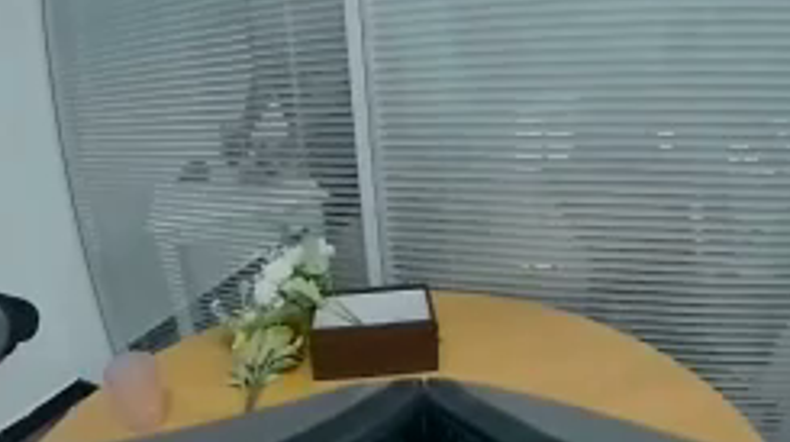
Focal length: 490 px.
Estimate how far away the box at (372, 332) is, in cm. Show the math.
Real span ≈ 19.5 cm
Edge pixels: (312, 337), (437, 328)
Span in the image = √((437 - 312)² + (337 - 328)²) = 125 px
Distance = focal length · real span / span in the image = 490 · 19.5 / 125 = 76.4 cm
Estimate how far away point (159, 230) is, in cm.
129.6
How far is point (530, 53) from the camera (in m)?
0.889
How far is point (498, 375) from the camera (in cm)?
73.1
